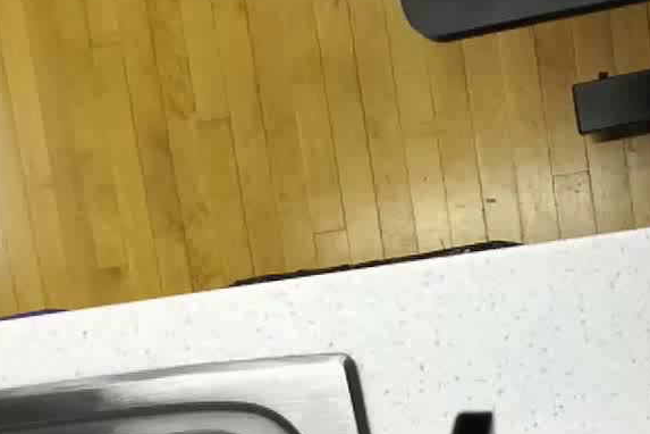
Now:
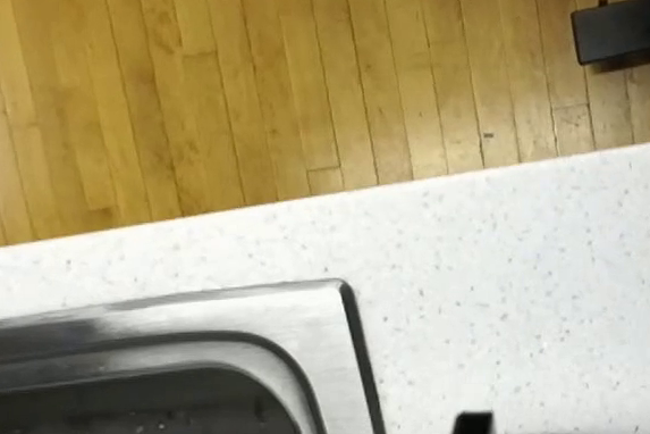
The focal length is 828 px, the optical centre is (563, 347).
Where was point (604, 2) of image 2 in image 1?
[603, 75]
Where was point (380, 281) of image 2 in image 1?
[382, 355]
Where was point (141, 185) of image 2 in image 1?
[151, 245]
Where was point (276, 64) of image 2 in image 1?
[286, 130]
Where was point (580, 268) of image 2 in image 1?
[573, 347]
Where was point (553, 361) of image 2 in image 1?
out of view
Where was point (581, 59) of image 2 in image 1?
[581, 129]
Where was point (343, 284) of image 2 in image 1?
[346, 358]
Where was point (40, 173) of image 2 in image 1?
[53, 232]
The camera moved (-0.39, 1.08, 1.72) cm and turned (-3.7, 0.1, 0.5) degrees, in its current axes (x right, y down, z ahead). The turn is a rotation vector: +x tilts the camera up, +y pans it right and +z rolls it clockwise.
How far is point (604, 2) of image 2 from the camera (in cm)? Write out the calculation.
Match in image 1: (603, 75)
Lens distortion: small
With the camera's turn undone = (603, 75) rotated by (3.7, -0.1, -0.5) degrees = (600, 14)
Parallax in y = 14 - 2 = 12 px
Pixels from centre = 14 - 347 = -333 px
Depth = (focal length · move down - pixels from centre · move ahead) / parallax = (828 · 1.08 - (-333) · 1.72) / 12 = (894.24 - (-572.76)) / 12 = 1467 / 12 = 122.2 cm
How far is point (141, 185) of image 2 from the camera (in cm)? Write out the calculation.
Match in image 1: (151, 245)
Lens distortion: small
With the camera's turn undone = (151, 245) rotated by (3.7, -0.1, -0.5) degrees = (144, 194)
Parallax in y = 194 - 185 = 9 px, too small to triangulate
Estimated depth ≈ 138.1 cm
